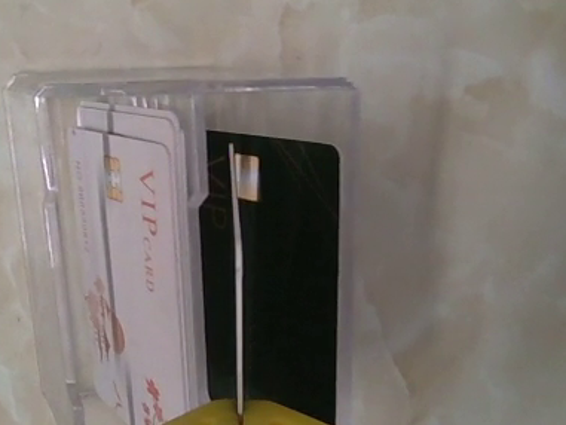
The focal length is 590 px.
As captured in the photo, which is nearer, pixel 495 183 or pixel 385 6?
pixel 385 6

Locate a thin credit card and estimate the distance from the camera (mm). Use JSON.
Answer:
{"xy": [236, 280], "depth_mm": 130}

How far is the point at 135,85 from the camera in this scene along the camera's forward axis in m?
0.166

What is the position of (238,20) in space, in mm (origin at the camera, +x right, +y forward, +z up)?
(-13, 171, 56)

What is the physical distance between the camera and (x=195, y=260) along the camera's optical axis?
13.1 cm

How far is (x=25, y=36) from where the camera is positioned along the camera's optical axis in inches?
6.26

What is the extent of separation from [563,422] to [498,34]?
15.2cm

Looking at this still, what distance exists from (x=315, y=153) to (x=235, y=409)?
2.32 inches

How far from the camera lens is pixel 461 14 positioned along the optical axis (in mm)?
185

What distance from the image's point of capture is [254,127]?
17.9 cm

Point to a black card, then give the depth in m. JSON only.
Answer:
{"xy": [291, 280], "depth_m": 0.135}

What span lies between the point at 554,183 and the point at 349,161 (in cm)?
7.5

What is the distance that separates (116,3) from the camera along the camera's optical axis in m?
0.162

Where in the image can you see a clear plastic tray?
(39,235)

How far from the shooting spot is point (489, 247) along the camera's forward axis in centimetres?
20.8

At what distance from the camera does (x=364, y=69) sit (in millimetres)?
183

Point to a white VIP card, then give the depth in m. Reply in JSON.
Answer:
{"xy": [135, 280], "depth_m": 0.146}

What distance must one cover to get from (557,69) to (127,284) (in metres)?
0.153

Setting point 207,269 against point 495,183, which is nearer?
point 207,269

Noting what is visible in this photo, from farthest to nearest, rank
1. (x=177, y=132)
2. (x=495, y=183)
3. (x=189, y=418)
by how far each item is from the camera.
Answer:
(x=495, y=183) → (x=177, y=132) → (x=189, y=418)

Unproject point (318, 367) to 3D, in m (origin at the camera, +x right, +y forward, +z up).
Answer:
(0.008, 0.135, -0.035)
